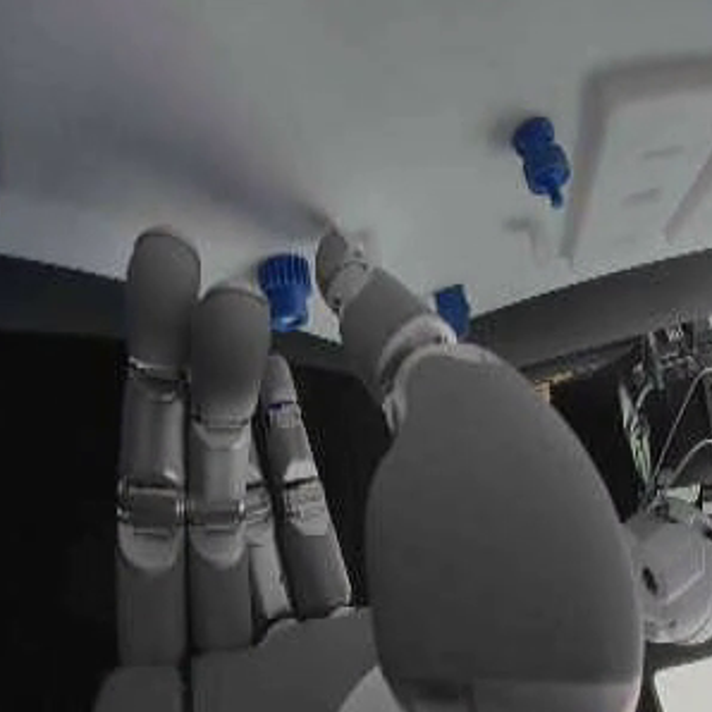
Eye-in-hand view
Prompt: What's the range from the camera to the spot at pixel x=588, y=247?
A. 16 mm
B. 34 mm
C. 150 mm
D. 71 mm
Response: C

Prompt: What's the range from the camera to the spot at pixel x=421, y=254?
A. 68 mm
B. 32 mm
C. 147 mm
Response: C

Prompt: What's the range from the camera to the spot at pixel x=376, y=151?
A. 63 mm
B. 90 mm
Response: B

Prompt: What's the range from the camera to the spot at pixel x=361, y=94?
A. 154 mm
B. 329 mm
C. 72 mm
Response: C

